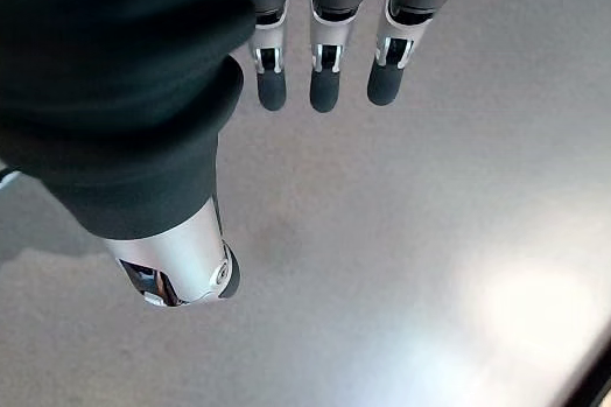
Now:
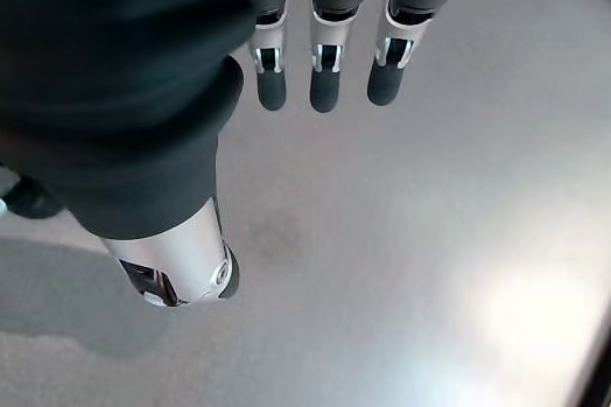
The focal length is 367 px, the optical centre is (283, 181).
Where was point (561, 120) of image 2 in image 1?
[605, 121]
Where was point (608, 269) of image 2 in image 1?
out of view
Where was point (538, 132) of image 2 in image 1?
[578, 130]
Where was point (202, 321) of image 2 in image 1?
hidden
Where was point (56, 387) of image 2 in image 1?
[79, 320]
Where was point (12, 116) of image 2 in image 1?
on the gripper
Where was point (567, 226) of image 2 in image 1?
[589, 229]
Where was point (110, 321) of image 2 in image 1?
hidden
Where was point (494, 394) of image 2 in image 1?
[486, 379]
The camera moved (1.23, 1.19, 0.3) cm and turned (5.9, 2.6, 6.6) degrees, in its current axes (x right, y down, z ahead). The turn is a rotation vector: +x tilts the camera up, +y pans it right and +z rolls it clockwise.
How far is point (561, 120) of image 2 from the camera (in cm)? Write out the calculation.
Same point in image 1: (605, 121)
Lens distortion: small
Without the rotation = (605, 121) rotated by (-5.9, -2.6, -6.6) degrees = (566, 127)
Shift in y = 127 - 120 = 7 px, too small to triangulate
Depth by eye ≈ 71.4 cm
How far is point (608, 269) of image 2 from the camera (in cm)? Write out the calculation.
Same point in image 1: out of view, so can't triangulate
Depth by eye ≈ 76.4 cm
